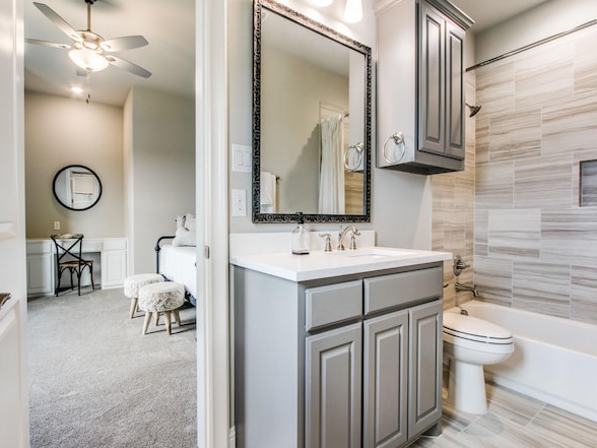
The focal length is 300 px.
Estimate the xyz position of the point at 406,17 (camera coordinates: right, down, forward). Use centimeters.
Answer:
(63, -122, 178)

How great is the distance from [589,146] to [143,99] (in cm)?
504

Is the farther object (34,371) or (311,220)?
(34,371)

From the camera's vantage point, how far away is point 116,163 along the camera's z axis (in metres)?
4.95

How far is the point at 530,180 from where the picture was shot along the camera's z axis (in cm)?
250

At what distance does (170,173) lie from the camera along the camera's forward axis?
461 cm

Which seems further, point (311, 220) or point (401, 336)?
point (311, 220)

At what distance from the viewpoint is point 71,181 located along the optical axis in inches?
180

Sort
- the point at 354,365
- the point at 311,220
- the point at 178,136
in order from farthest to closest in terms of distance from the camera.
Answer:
the point at 178,136, the point at 311,220, the point at 354,365

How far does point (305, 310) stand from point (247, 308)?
37cm

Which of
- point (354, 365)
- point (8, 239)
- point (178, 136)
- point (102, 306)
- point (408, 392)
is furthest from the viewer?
point (178, 136)

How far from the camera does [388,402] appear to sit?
1303 millimetres

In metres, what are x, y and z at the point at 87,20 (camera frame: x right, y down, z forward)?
(-2.01, -1.94, 2.78)

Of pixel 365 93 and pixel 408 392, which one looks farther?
pixel 365 93

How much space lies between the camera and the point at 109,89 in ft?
14.0

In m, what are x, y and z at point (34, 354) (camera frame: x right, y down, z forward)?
(-2.08, 1.02, 2.30)

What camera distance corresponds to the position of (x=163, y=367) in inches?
86.1

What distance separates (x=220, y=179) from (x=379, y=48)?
1407mm

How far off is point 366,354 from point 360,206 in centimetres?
94

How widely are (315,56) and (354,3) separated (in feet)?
1.21

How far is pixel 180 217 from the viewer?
4225 millimetres

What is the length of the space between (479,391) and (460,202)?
1.50 metres

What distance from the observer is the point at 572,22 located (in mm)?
2282
